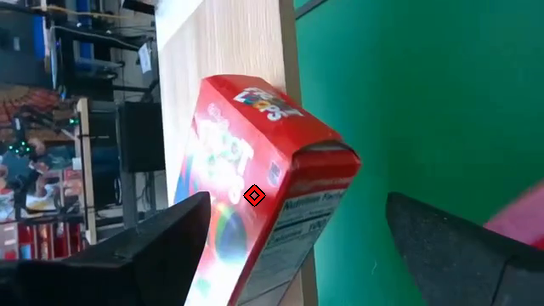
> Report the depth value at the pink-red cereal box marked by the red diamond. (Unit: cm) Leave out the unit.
10
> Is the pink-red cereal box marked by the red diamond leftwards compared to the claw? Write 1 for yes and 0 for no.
1
